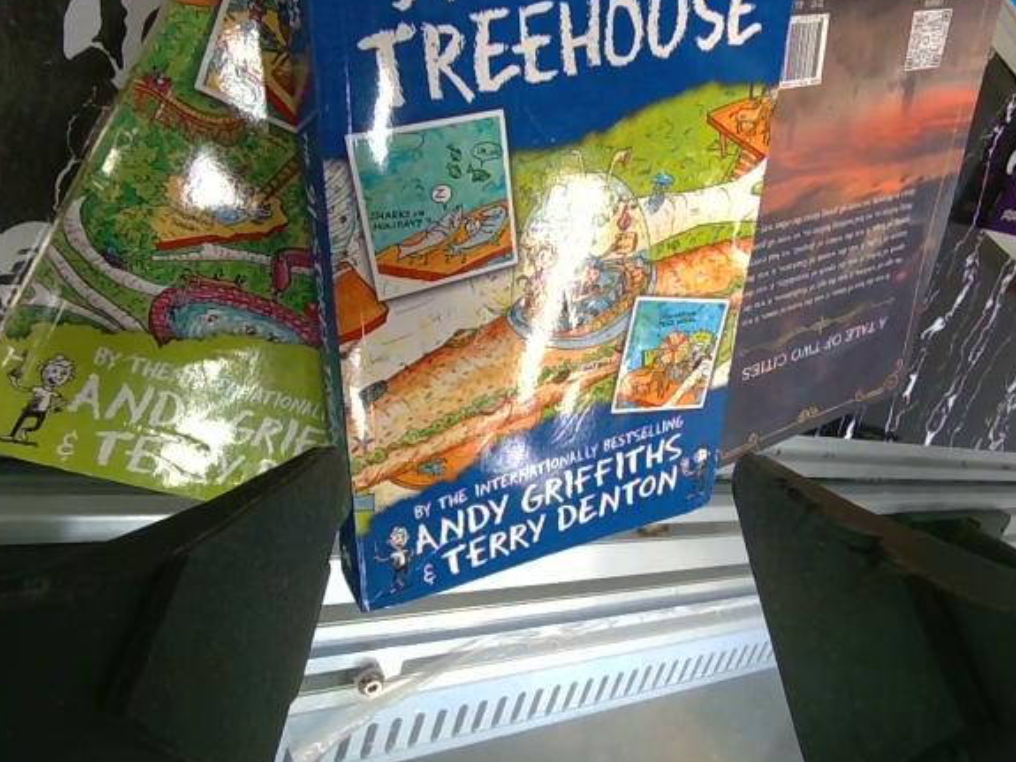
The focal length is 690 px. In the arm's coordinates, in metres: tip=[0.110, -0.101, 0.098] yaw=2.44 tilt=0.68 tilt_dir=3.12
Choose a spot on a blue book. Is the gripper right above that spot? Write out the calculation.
Blue book: pixel (538, 126)
Where the gripper would land: (448, 387)
Error right in the picture ≈ 0.027 m
Error up in the picture ≈ 0.064 m
Picture right, in the arm's axes = (cos(yaw), sin(yaw)) = (cos(2.44), sin(2.44)) = (-0.764, 0.645)
Picture up, in the arm's axes = (-sin(yaw), cos(yaw)) = (-0.645, -0.764)
Move = error right · picture right + error up · picture up = 0.027 · (-0.764, 0.645) + 0.064 · (-0.645, -0.764) = (-0.062, -0.031) m
Target = tip + move = (0.110, -0.101) + (-0.062, -0.031) = (0.048, -0.132) m
Length of the move = √((-0.062)² + (-0.031)²) = 0.069 m
Lined up (within 0.02 m)? 0.069 ≥ 0.02, so no
